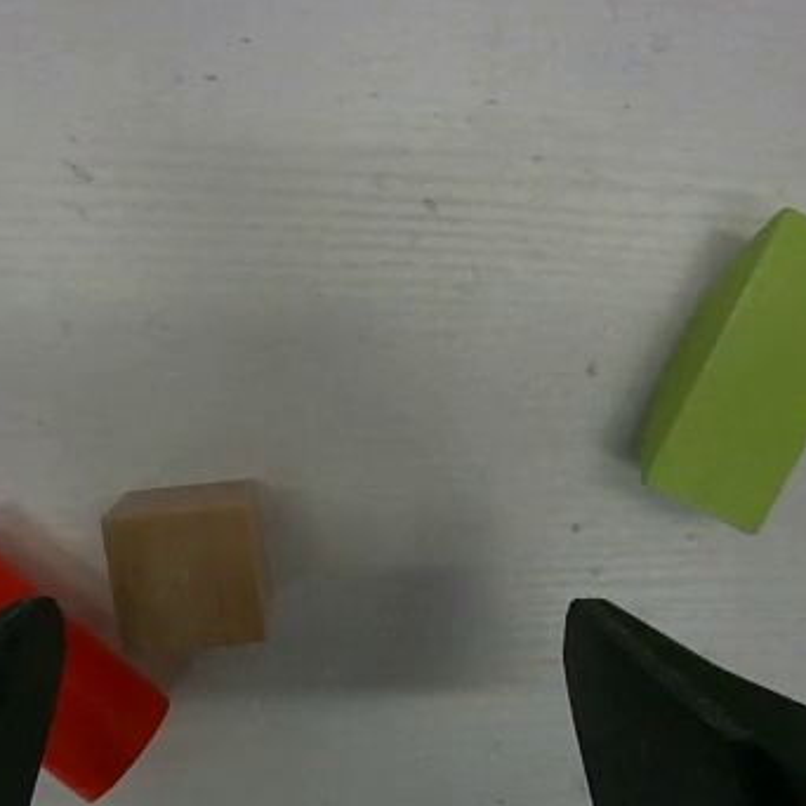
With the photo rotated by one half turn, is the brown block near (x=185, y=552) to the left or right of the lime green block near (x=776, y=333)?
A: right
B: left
A
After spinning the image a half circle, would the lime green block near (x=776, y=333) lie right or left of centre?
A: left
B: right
A
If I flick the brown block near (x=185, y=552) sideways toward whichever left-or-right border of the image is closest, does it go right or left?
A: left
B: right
A
